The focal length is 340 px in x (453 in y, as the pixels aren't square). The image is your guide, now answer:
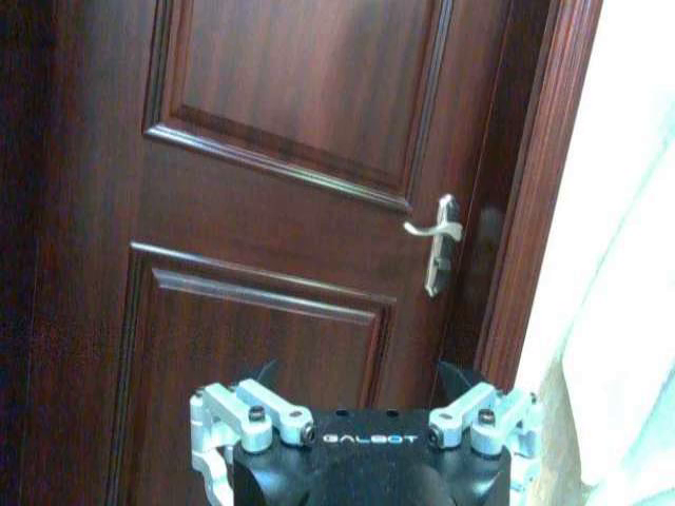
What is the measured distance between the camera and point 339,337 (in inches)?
24.21

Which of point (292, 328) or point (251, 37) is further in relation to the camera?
point (292, 328)

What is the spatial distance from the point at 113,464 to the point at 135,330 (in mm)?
177

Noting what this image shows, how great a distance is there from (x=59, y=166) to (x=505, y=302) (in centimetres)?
68.0

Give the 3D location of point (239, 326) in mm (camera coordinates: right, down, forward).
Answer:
(-166, 86, 568)

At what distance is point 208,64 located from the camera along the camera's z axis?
19.77 inches

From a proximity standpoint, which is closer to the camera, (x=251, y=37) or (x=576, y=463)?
(x=251, y=37)

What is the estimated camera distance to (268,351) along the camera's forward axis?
58.6 centimetres

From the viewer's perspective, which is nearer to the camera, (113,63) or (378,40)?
(113,63)

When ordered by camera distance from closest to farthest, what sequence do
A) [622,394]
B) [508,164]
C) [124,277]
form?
[124,277], [508,164], [622,394]

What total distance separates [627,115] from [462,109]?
0.262m

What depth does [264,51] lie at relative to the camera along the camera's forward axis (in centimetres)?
51.8

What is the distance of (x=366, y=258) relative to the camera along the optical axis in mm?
606

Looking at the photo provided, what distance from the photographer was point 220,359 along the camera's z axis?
0.570 m

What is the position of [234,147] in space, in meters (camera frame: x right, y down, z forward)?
(-0.162, -0.126, 0.526)

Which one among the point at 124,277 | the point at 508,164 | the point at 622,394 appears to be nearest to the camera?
the point at 124,277

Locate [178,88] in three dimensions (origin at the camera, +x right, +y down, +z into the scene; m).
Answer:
(-0.233, -0.183, 0.496)

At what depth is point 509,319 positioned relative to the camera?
1.875ft

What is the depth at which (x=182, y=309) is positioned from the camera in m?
0.543

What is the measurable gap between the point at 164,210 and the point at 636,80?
0.767 m

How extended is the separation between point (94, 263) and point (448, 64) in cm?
60.9

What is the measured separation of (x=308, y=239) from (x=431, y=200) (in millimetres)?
229

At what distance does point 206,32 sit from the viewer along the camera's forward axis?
0.496 metres
